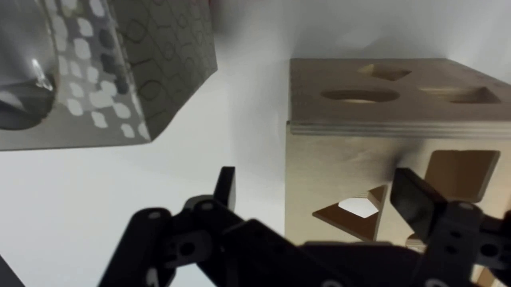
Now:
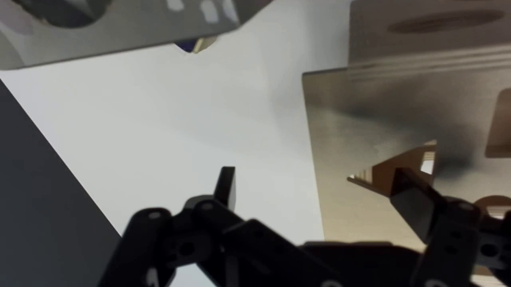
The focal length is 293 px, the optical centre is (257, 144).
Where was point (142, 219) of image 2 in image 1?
on the gripper
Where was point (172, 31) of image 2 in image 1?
[100, 139]
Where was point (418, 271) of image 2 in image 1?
on the gripper
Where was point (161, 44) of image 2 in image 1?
[88, 146]
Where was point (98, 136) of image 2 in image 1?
[14, 183]
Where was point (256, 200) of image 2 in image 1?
hidden
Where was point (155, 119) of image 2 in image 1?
[82, 169]
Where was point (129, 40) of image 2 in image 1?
[61, 142]
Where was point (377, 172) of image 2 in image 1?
hidden
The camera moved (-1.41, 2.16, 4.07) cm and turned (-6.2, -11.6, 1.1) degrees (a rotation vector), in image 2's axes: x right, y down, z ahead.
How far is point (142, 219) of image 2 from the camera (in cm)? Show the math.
In image 1: it moves with the camera, so can't triangulate
Estimated depth ≈ 10.5 cm
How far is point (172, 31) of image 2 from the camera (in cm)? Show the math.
In image 1: (100, 139)
Lens distortion: small
With the camera's turn undone = (100, 139) rotated by (6.2, 11.6, -1.1) degrees = (169, 111)
Disparity in y = 111 - 31 = 80 px
Pixels from centre = 111 - 144 = -33 px
Depth = (focal length * move down - pixels from centre * move ahead) / disparity = (293 * 2.16 - (-33) * 4.07) / 80 = (632.88 - (-134.31)) / 80 = 767.19 / 80 = 9.6 cm
